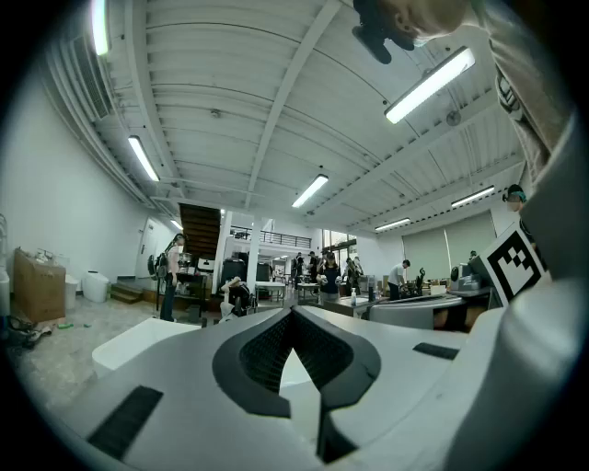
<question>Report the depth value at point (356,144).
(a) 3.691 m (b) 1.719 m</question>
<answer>b</answer>
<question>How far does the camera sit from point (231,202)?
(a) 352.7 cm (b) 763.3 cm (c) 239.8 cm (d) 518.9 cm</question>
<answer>a</answer>
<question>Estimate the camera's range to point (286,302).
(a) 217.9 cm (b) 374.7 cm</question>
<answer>b</answer>
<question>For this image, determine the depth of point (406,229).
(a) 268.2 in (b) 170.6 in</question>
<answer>b</answer>
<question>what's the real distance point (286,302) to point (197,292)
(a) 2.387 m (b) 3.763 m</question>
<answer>a</answer>
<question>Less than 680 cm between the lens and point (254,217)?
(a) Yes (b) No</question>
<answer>a</answer>
